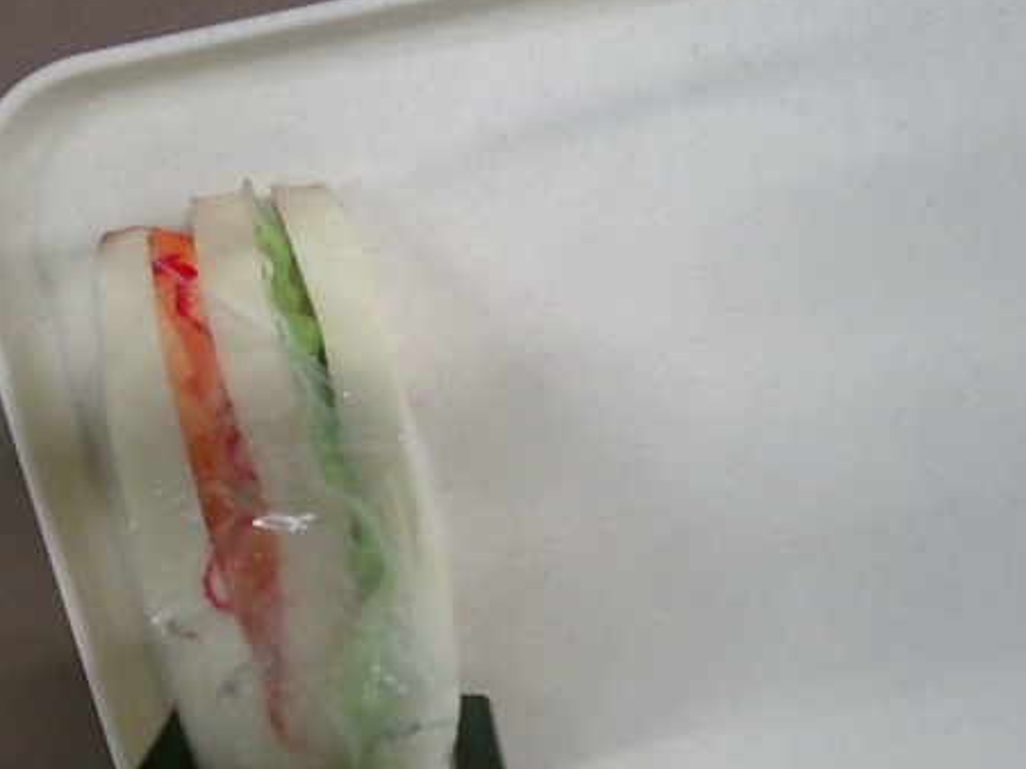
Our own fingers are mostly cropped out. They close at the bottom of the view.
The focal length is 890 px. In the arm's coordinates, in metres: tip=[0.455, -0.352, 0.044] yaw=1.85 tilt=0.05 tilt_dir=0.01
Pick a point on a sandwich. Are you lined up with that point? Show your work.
Sandwich: at (280, 581)
Spot straight below the gripper: (338, 738)
Error right in the image ≈ -0.004 m
Error up in the image ≈ 0.043 m
Image right, in the arm's axes = (cos(yaw), sin(yaw)) = (cos(1.85), sin(1.85)) = (-0.276, 0.961)
Image up, in the arm's axes = (-sin(yaw), cos(yaw)) = (-0.961, -0.276)
Move = error right · image right + error up · image up = -0.004 · (-0.276, 0.961) + 0.043 · (-0.961, -0.276) = (-0.040, -0.016) m
Target = tip + move = (0.455, -0.352) + (-0.040, -0.016) = (0.415, -0.368) m
Distance to move = √((-0.040)² + (-0.016)²) = 0.043 m
Lined up (within 0.02 m)? 0.043 ≥ 0.02, so no
